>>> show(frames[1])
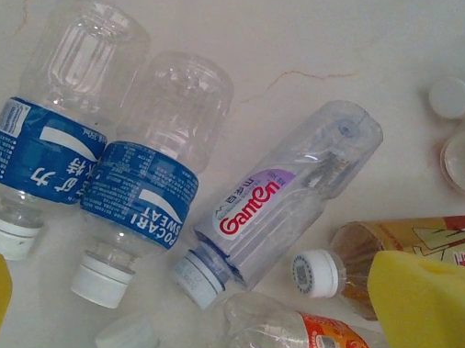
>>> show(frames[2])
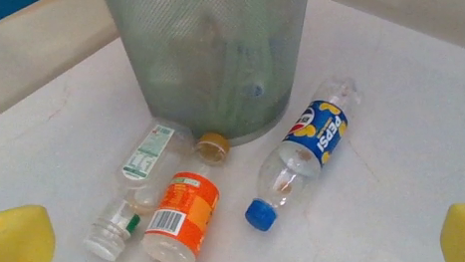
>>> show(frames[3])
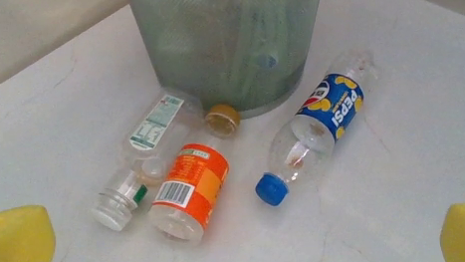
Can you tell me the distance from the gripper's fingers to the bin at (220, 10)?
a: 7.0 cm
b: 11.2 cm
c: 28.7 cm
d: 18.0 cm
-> c: 28.7 cm
